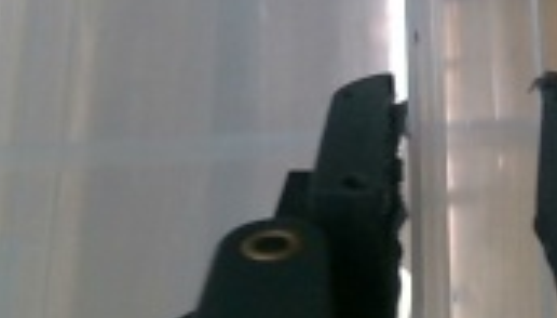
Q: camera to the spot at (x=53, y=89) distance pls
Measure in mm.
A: 285 mm
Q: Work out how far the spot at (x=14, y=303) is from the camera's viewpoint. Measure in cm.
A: 27.8 cm
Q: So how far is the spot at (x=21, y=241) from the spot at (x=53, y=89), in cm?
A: 5.7 cm
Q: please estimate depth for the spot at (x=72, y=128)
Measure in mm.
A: 280 mm
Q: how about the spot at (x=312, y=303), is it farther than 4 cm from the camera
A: yes
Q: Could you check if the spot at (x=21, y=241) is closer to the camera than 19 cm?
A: no
